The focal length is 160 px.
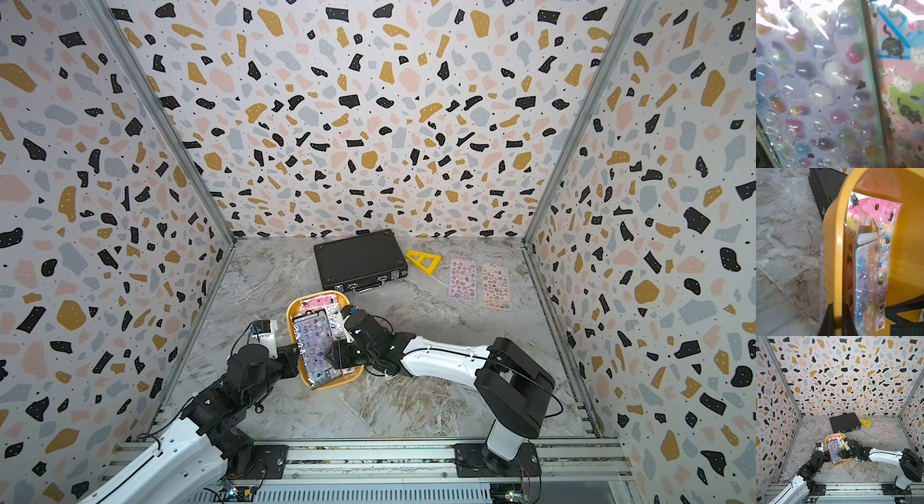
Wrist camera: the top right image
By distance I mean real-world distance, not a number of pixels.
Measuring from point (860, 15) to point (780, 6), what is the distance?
3.6 cm

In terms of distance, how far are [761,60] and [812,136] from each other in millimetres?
53

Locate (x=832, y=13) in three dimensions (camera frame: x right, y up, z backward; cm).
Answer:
(-0.3, 2.9, -7.4)

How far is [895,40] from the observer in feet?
0.233

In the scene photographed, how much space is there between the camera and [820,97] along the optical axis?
9.4 centimetres

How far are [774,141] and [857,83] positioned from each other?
6.9 centimetres

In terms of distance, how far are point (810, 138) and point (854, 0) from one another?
80 millimetres

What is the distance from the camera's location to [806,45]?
8.4cm

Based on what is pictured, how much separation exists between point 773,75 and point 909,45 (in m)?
0.071

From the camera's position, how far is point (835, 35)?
79 millimetres

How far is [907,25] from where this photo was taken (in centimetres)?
6.7

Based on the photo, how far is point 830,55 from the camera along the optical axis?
0.084m

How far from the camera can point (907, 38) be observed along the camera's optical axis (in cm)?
6.9

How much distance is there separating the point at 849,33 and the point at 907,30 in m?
0.025

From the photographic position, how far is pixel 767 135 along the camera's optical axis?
110 millimetres

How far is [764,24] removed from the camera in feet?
0.267

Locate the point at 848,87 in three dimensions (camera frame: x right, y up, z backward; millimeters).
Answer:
(5, -2, -91)

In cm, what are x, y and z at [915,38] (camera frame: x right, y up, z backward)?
(3.2, 1.8, -6.8)
